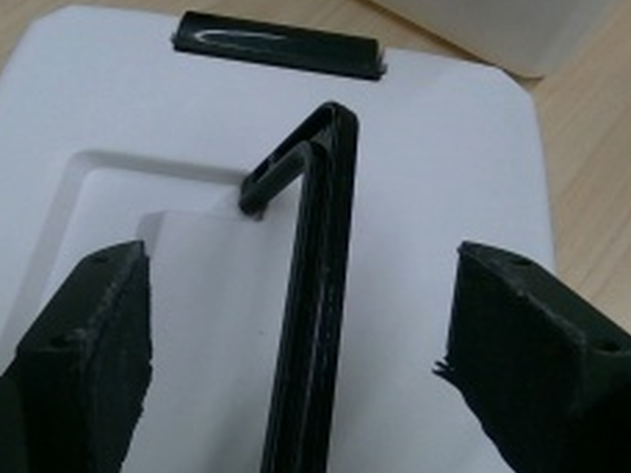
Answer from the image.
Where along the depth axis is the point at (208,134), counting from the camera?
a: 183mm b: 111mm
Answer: a
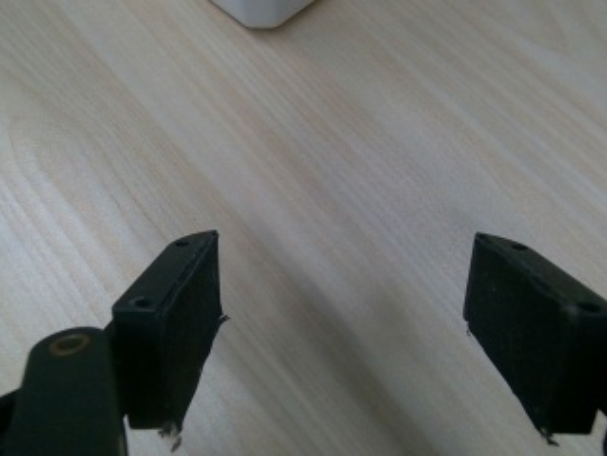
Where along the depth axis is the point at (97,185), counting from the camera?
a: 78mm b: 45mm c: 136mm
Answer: c
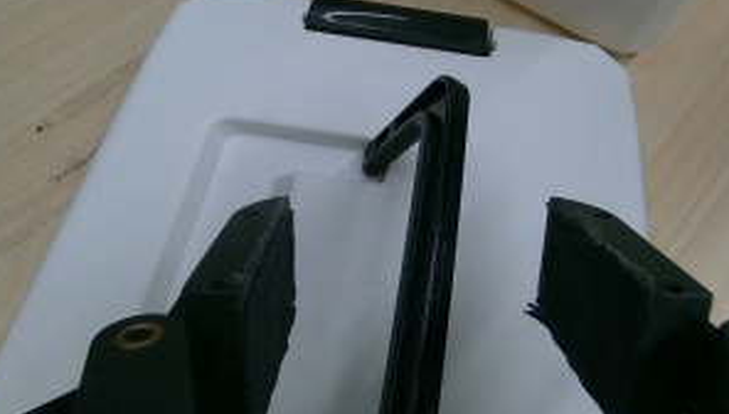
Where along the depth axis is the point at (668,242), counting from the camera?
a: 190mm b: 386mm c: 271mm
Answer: a
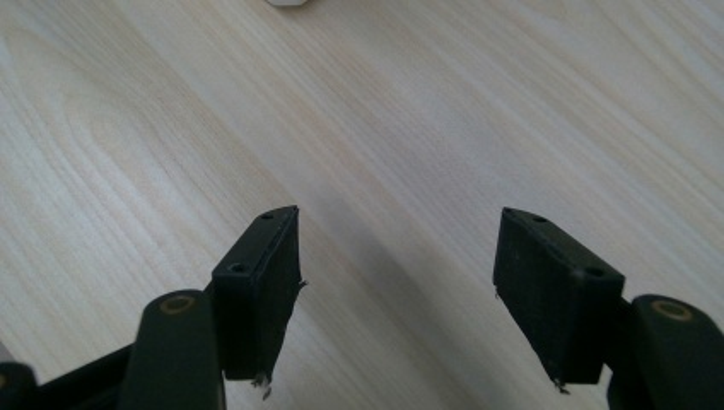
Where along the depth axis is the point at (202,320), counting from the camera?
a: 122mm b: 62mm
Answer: b
